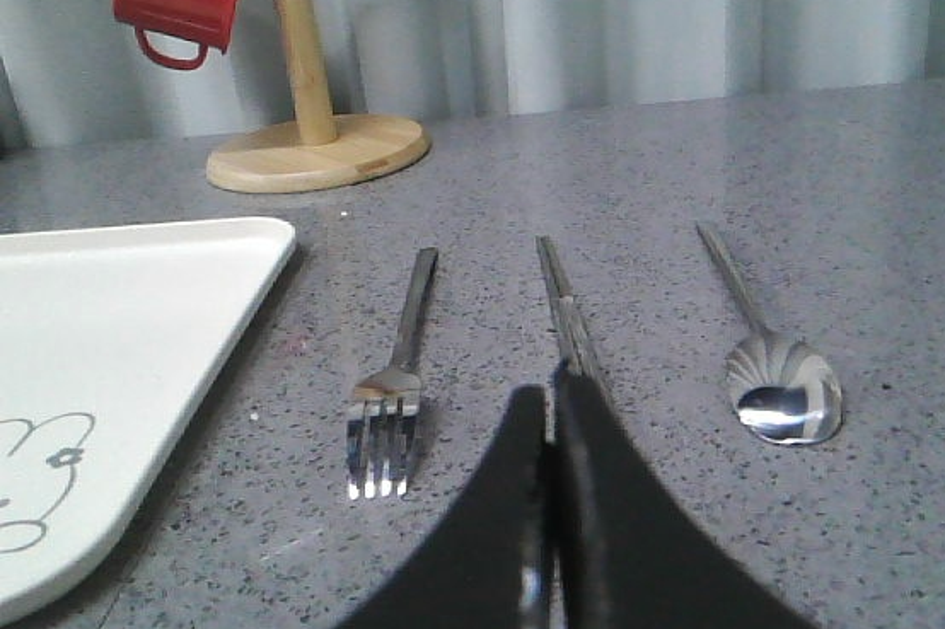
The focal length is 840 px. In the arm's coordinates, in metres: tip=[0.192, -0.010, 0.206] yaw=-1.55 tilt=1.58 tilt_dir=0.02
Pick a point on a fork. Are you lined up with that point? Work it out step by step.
Fork: pixel (384, 408)
Where the gripper would land if lowered straight down: below the picture
Error right in the picture ≈ -0.067 m
Error up in the picture ≈ 0.147 m
Picture right, in the arm's axes = (cos(yaw), sin(yaw)) = (cos(-1.55), sin(-1.55)) = (0.021, -1.000)
Picture up, in the arm's axes = (-sin(yaw), cos(yaw)) = (1.000, 0.021)
Move = error right · picture right + error up · picture up = -0.067 · (0.021, -1.000) + 0.147 · (1.000, 0.021) = (0.146, 0.070) m
Goal = tip + move = (0.192, -0.010) + (0.146, 0.070) = (0.338, 0.060) m
Distance to move = √(0.146² + 0.070²) = 0.162 m
Lined up (within 0.02 m)? 0.162 ≥ 0.02, so no
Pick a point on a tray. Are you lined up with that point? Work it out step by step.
Tray: pixel (123, 319)
Where the gripper would land if lowered straight down: below the picture
Error right in the picture ≈ -0.202 m
Error up in the picture ≈ 0.239 m
Picture right, in the arm's axes = (cos(yaw), sin(yaw)) = (cos(-1.55), sin(-1.55)) = (0.021, -1.000)
Picture up, in the arm's axes = (-sin(yaw), cos(yaw)) = (1.000, 0.021)
Move = error right · picture right + error up · picture up = -0.202 · (0.021, -1.000) + 0.239 · (1.000, 0.021) = (0.235, 0.207) m
Goal = tip + move = (0.192, -0.010) + (0.235, 0.207) = (0.427, 0.197) m
Distance to move = √(0.235² + 0.207²) = 0.313 m
Lined up (within 0.02 m)? 0.313 ≥ 0.02, so no
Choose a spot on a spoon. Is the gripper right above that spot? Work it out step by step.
Spoon: pixel (782, 386)
Where the gripper would land if lowered straight down: below the picture
Error right in the picture ≈ 0.069 m
Error up in the picture ≈ 0.157 m
Picture right, in the arm's axes = (cos(yaw), sin(yaw)) = (cos(-1.55), sin(-1.55)) = (0.021, -1.000)
Picture up, in the arm's axes = (-sin(yaw), cos(yaw)) = (1.000, 0.021)
Move = error right · picture right + error up · picture up = 0.069 · (0.021, -1.000) + 0.157 · (1.000, 0.021) = (0.158, -0.066) m
Goal = tip + move = (0.192, -0.010) + (0.158, -0.066) = (0.350, -0.076) m
Distance to move = √(0.158² + (-0.066)²) = 0.171 m
Lined up (within 0.02 m)? 0.171 ≥ 0.02, so no
